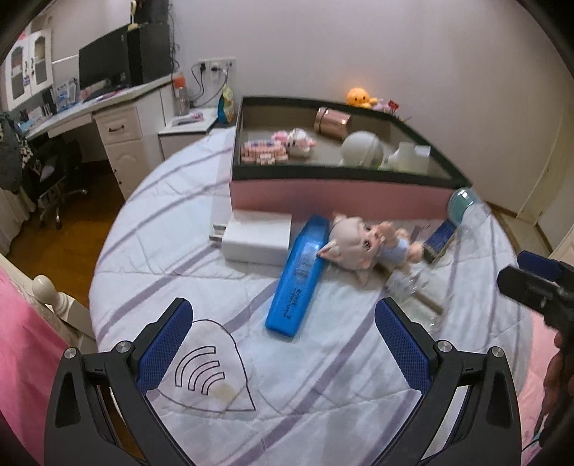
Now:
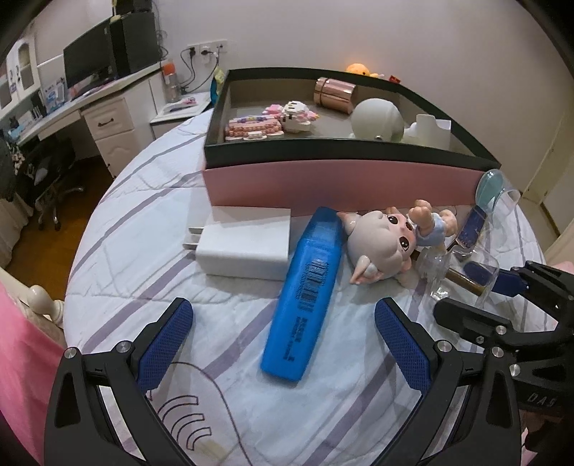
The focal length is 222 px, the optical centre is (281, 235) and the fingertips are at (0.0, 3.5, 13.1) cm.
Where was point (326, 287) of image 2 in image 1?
[315, 269]
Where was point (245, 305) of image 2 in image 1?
[255, 282]
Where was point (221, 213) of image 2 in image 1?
[240, 214]
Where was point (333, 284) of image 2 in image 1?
[320, 267]
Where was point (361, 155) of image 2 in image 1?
[349, 176]
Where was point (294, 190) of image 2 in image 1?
[295, 200]
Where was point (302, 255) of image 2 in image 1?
[299, 248]
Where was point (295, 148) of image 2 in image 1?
[296, 171]
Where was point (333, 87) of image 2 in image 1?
[330, 118]
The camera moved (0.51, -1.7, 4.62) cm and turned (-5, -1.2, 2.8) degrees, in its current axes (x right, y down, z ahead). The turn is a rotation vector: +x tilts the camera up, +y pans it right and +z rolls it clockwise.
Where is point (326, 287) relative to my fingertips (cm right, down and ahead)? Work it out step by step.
In image 1: (315, 269)
Lens distortion: small
Corrected for the turn = (315, 269) rotated by (5, 1.2, -2.8) degrees = (321, 248)
Disparity in y = 248 - 287 = -39 px
Pixels from centre = 248 - 235 = 13 px
Depth = (focal length * move down - pixels from centre * move ahead) / disparity = (222 * (-1.7) - 13 * 4.62) / (-39) = (-377.4 - 60.06) / (-39) = -437.46 / (-39) = 11.2 cm
Right of the camera = (x - centre x) * depth / focal length = (326 - 281) * 11.2 / 222 = 2.3 cm
Down from the camera = (y - centre y) * depth / focal length = (287 - 235) * 11.2 / 222 = 2.6 cm
From the fingertips = (right, down, depth) - fingertips = (2.3, 2.6, 11.2) - (0.0, 3.5, 13.1) = (2.3, -0.9, -1.9) cm
Would the fingertips close on that exact spot? maybe
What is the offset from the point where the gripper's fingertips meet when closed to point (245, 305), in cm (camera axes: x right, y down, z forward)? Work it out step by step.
In image 1: (255, 282)
Lens distortion: small
Corrected for the turn = (255, 282) rotated by (5, 1.2, -2.8) degrees = (262, 263)
Disparity in y = 263 - 305 = -42 px
Pixels from centre = 263 - 235 = 28 px
Depth = (focal length * move down - pixels from centre * move ahead) / disparity = (222 * (-1.7) - 28 * 4.62) / (-42) = (-377.4 - 129.36) / (-42) = -506.76 / (-42) = 12.1 cm
Right of the camera: about -2.1 cm
Down from the camera: about 4.0 cm
From the fingertips = (right, down, depth) - fingertips = (-2.1, 4.0, 12.1) - (0.0, 3.5, 13.1) = (-2.1, 0.5, -1.0) cm
Would the fingertips close on that exact spot? maybe
